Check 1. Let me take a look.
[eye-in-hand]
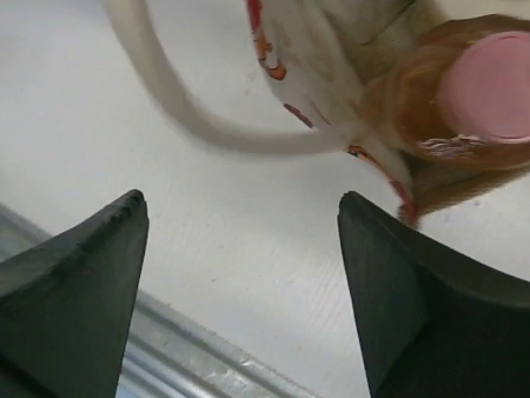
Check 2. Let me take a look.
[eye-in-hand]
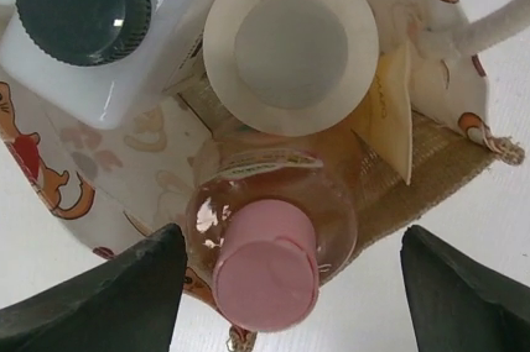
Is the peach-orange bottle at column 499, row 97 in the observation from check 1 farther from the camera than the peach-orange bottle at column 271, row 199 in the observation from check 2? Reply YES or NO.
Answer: NO
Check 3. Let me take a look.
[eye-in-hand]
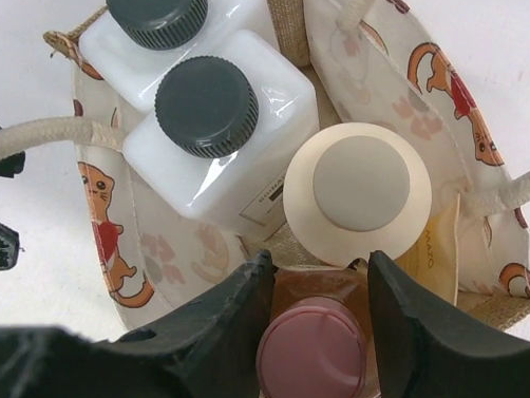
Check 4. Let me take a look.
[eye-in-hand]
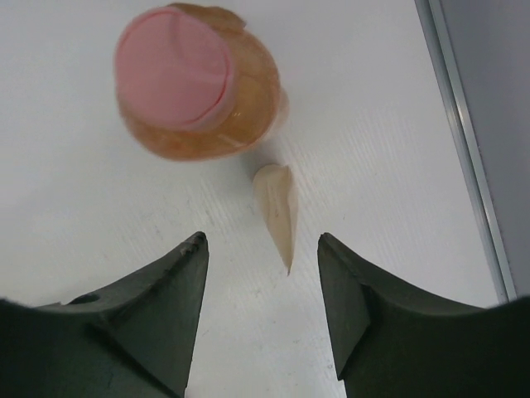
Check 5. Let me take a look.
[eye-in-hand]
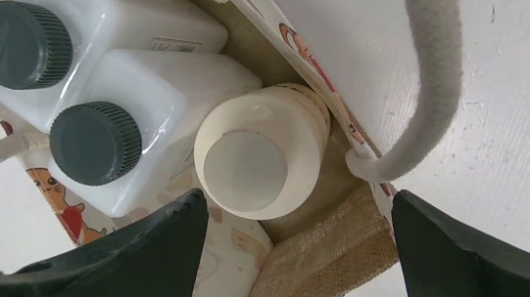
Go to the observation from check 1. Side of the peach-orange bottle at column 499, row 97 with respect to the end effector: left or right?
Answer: right
